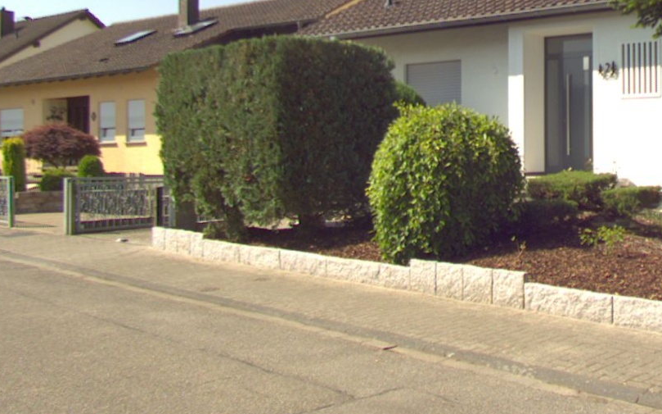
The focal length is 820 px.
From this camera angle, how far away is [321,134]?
11.2 meters

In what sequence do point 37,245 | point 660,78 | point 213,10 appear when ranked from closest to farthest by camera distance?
point 660,78
point 37,245
point 213,10

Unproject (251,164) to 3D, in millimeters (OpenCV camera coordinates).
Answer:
(-1009, -552, 11204)

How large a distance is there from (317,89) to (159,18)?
85.2ft

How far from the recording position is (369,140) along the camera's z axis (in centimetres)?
1164

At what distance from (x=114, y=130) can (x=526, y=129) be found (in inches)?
682

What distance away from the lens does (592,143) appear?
1269 centimetres

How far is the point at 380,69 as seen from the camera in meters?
11.9

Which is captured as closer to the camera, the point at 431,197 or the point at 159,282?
the point at 431,197

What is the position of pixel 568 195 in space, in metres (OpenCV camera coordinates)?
(3.04, -0.13, 10.24)

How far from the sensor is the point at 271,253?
1107 cm

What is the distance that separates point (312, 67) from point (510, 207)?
130 inches

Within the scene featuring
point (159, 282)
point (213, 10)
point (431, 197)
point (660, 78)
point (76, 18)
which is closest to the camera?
point (431, 197)

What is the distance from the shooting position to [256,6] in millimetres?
30456

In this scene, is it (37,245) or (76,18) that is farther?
(76,18)

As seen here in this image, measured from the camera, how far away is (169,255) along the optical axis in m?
12.9

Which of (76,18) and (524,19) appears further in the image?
(76,18)

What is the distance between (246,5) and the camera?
31373 mm

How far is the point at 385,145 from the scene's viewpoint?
1178 cm

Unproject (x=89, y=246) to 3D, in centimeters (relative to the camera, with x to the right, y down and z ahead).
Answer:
(-384, 59, 1453)

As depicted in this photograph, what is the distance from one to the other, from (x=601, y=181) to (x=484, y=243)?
7.20 ft

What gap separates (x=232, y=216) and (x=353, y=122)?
8.40ft

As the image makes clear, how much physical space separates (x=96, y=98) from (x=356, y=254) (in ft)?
66.6
